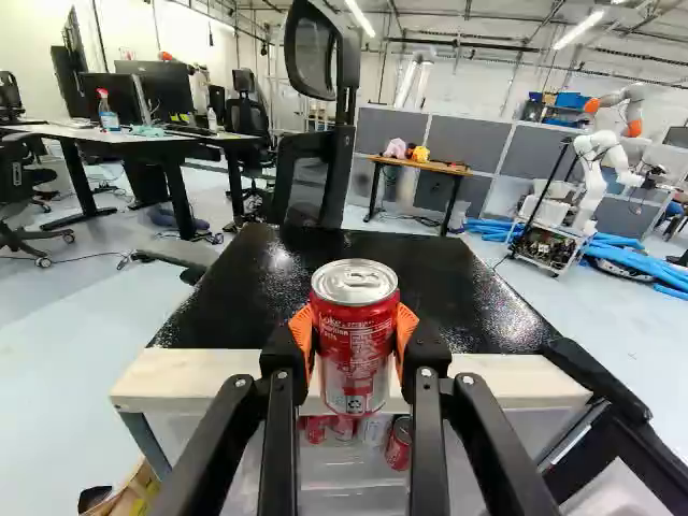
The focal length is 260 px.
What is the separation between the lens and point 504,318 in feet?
1.12

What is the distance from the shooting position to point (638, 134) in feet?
8.70

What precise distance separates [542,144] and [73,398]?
12.551ft

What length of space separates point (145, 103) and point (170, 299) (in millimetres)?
1477

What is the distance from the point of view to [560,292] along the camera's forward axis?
7.027 feet

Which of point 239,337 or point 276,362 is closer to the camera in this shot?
point 276,362

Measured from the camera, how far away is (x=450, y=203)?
2842 mm

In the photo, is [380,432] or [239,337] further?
[380,432]

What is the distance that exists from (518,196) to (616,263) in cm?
116.1

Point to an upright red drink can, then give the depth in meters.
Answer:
(357, 324), 0.145 meters

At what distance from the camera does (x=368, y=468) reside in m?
0.51

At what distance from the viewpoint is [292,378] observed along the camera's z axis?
0.12 meters

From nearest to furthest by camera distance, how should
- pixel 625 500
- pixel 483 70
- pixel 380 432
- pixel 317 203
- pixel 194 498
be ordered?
pixel 194 498
pixel 625 500
pixel 380 432
pixel 317 203
pixel 483 70

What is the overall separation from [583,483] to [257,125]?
298.4 cm

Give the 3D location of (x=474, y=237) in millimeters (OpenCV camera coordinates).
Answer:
(1403, -401, 3050)

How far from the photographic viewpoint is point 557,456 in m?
0.29

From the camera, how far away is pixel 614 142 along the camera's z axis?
1827 millimetres

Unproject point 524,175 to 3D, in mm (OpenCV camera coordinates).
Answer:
(1830, -1040, 2792)
